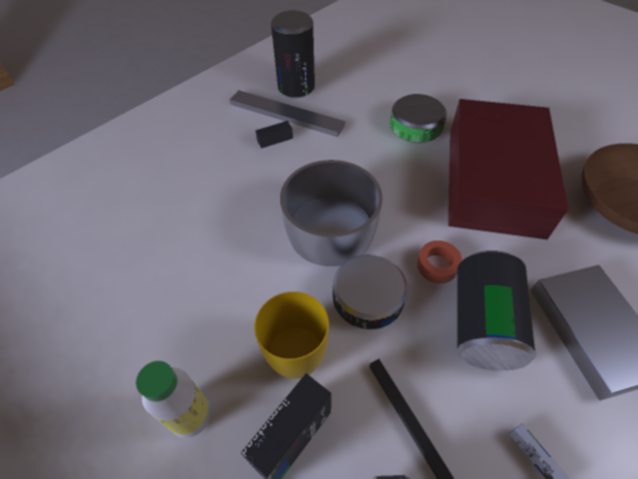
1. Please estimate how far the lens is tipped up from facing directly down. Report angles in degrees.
36
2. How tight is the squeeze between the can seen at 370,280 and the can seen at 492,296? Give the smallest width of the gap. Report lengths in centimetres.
5.5
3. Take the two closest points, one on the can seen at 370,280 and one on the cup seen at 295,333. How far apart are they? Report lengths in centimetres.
3.2
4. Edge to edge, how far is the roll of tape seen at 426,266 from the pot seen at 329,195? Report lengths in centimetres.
5.9
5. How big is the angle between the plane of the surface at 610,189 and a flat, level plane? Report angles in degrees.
0
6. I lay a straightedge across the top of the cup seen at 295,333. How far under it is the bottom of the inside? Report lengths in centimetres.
7.1
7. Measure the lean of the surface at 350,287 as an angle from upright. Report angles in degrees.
90
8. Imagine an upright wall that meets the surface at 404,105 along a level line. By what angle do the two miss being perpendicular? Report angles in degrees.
0
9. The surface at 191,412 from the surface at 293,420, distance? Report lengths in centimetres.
9.5
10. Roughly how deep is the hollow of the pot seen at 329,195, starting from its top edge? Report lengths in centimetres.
6.2
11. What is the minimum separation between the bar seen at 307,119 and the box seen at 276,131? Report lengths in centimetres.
2.0
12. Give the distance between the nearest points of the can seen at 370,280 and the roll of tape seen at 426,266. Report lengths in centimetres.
3.3
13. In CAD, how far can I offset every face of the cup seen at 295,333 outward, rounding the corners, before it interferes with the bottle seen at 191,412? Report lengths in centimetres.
6.7
